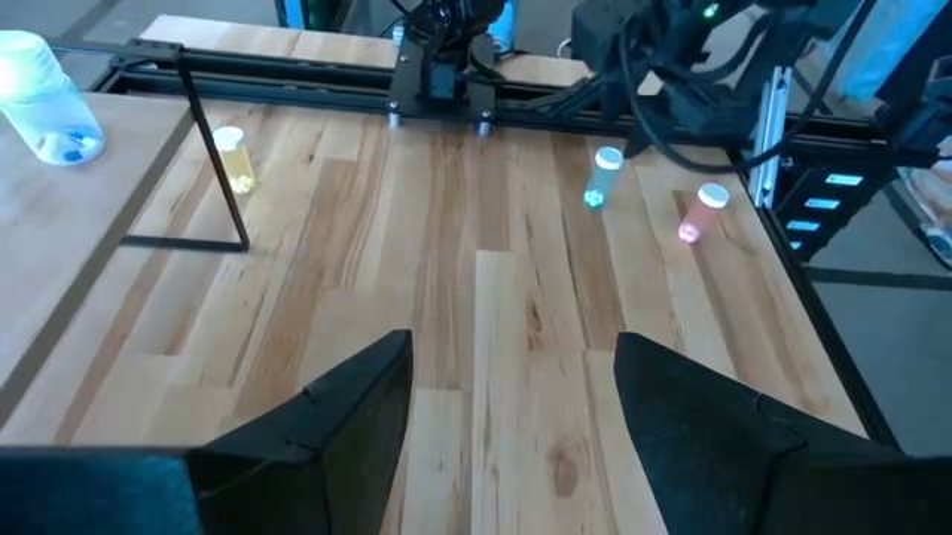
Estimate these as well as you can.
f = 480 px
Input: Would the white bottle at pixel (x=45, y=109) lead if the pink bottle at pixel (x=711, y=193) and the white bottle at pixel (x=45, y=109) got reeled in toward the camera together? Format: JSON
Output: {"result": "yes"}
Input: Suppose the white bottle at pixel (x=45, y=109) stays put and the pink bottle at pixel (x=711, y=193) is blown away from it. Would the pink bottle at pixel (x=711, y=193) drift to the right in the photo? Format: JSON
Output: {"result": "yes"}
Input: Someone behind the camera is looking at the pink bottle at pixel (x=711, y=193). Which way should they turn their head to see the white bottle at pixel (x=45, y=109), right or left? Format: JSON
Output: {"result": "left"}
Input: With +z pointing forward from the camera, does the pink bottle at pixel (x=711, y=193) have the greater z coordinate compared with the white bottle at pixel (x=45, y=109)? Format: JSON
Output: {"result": "yes"}
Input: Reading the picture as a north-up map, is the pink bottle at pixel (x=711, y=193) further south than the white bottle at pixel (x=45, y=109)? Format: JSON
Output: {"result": "yes"}
